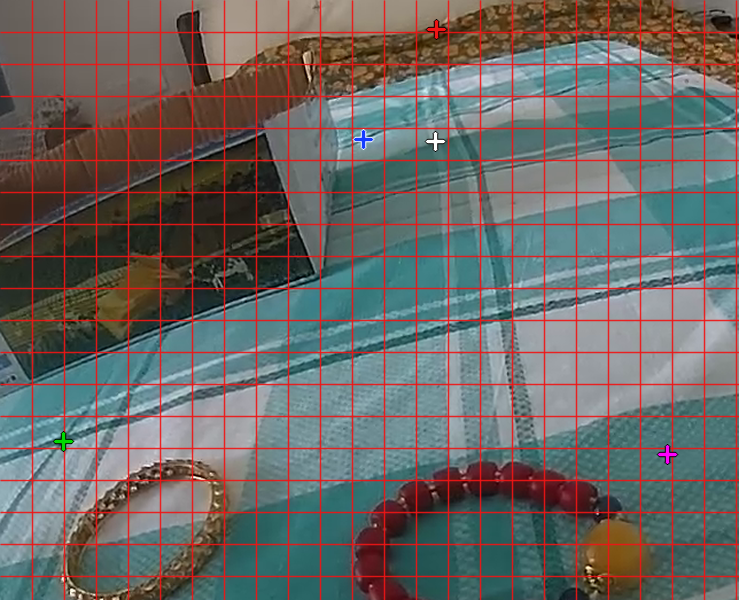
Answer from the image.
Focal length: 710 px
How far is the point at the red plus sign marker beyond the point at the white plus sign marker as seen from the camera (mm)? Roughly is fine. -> 1671 mm.
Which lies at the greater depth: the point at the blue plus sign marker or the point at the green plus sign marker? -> The point at the blue plus sign marker.
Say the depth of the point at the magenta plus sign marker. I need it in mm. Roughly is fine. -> 182 mm.
